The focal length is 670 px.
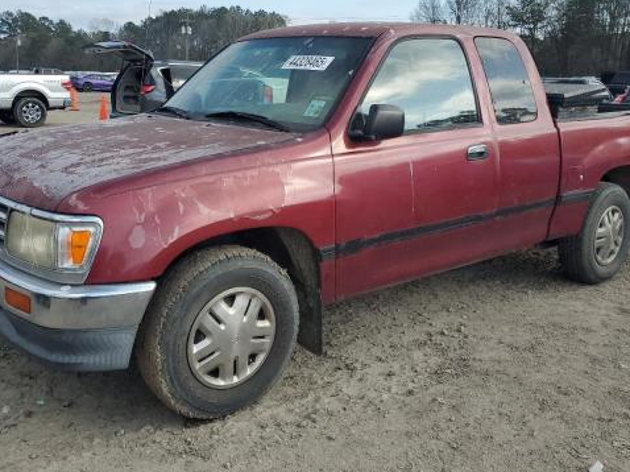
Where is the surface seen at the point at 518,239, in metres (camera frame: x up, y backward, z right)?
(-0.02, -4.36, 1.32)

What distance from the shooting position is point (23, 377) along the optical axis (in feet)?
11.5

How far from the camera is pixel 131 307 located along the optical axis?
2.73 metres

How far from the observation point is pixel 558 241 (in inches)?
195

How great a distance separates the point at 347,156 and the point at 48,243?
145 cm

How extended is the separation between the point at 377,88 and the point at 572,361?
73.6 inches

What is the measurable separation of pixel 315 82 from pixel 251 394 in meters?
1.67

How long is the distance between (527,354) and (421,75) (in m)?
1.71

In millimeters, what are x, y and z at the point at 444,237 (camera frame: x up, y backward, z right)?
(-10, -3847, 741)

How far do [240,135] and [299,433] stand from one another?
147 cm

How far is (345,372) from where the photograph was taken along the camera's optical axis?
365cm

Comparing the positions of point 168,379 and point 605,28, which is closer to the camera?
point 168,379

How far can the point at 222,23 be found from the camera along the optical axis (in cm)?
5666

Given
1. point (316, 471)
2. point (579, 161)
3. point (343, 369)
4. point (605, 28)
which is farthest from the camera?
point (605, 28)

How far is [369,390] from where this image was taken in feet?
11.3

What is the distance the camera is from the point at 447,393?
3.43 metres

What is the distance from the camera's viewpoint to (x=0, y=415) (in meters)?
3.15

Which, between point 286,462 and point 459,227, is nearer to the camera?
point 286,462

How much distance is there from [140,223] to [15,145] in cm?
122

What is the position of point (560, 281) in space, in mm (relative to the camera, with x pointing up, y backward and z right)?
(-346, -5164, 1878)

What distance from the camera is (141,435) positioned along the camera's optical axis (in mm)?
3024

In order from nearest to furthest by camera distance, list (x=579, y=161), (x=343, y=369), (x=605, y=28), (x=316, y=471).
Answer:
(x=316, y=471), (x=343, y=369), (x=579, y=161), (x=605, y=28)

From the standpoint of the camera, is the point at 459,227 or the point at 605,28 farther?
the point at 605,28
